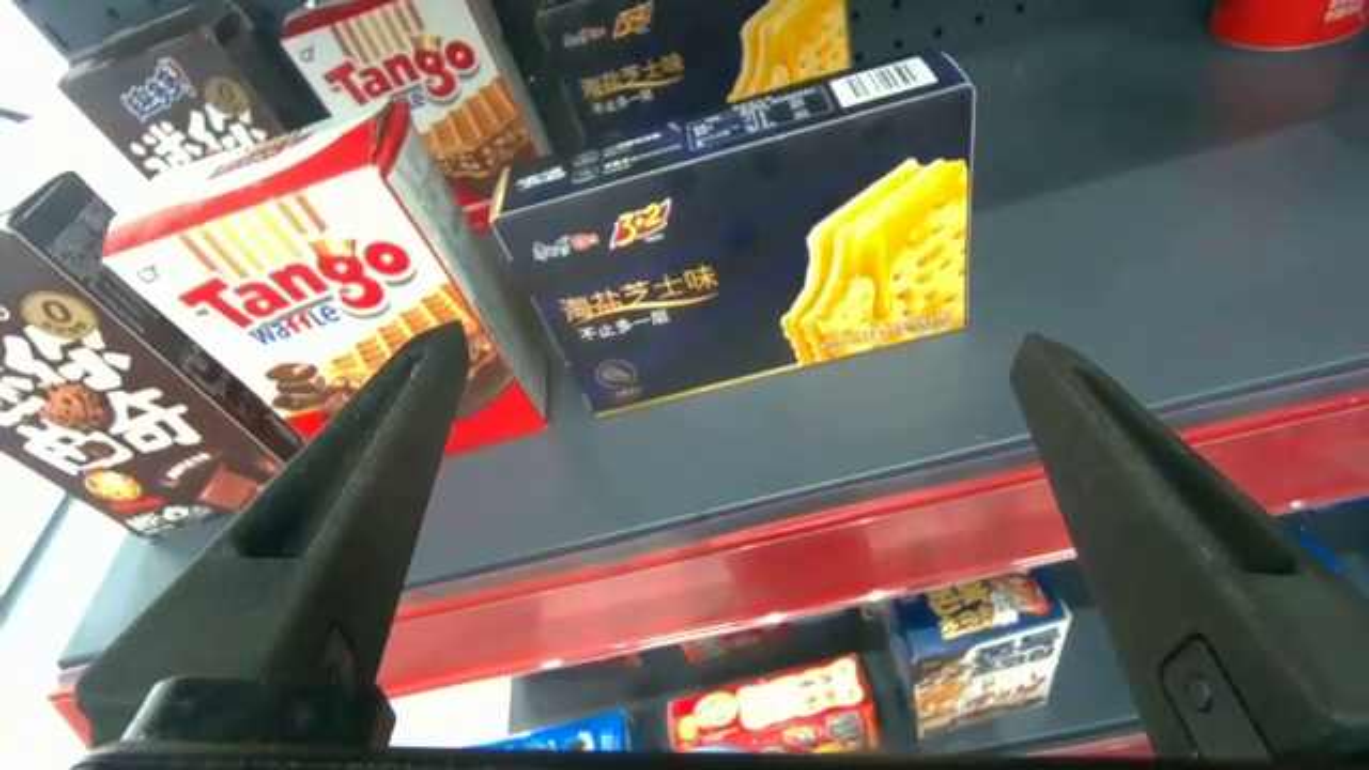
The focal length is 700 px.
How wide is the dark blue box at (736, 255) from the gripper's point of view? 4.1 in or so.
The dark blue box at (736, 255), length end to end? Looks like 6.3 in.
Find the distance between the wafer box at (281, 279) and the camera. 8.9 in or so.
